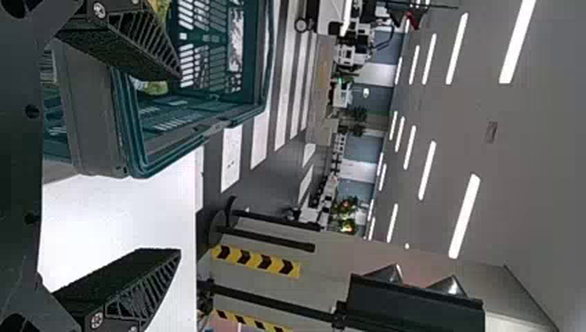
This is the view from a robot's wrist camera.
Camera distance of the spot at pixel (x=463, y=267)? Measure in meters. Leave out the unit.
2.80

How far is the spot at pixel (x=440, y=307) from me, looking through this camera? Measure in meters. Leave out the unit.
1.61

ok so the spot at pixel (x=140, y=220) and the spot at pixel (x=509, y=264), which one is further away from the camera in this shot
spot at pixel (x=509, y=264)

